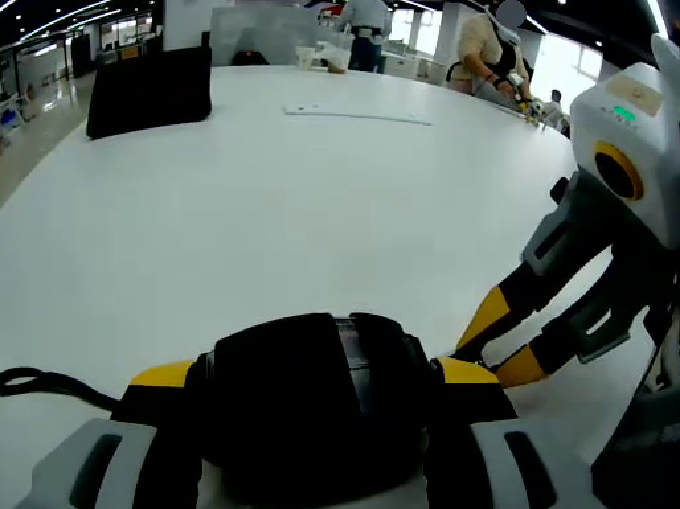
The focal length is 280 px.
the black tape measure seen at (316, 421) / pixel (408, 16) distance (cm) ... 699
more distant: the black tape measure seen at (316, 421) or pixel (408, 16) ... pixel (408, 16)
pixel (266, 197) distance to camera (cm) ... 26
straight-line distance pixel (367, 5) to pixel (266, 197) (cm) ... 275
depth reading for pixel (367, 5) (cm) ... 183
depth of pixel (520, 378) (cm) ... 12
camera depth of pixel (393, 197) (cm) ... 29
